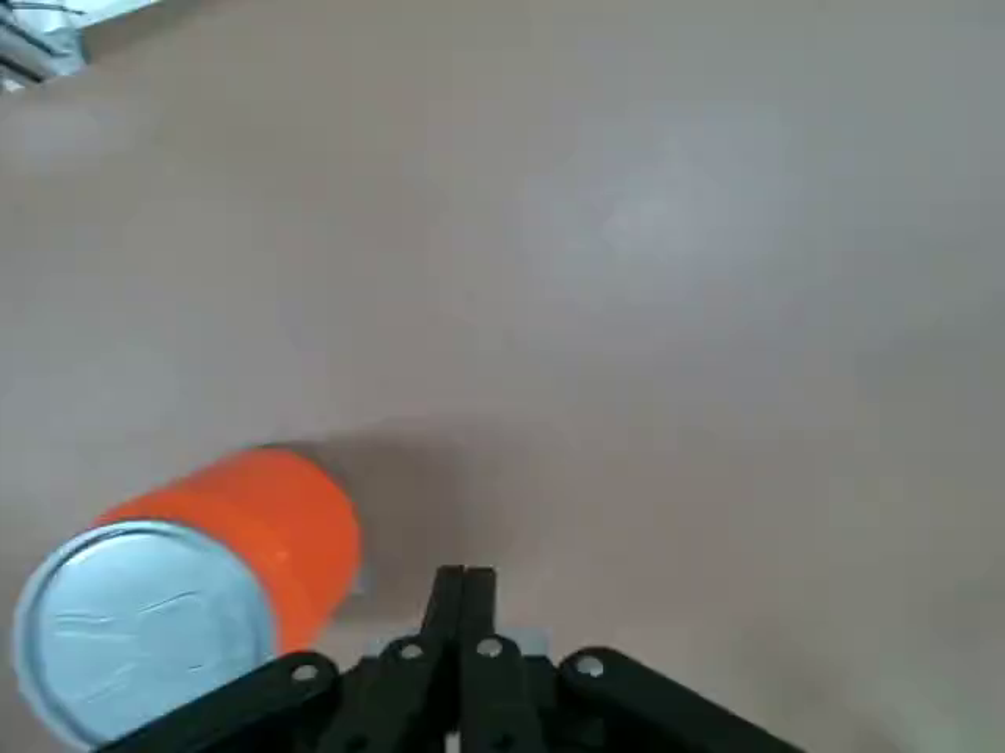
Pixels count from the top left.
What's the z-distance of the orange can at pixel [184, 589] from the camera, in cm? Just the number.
37.7
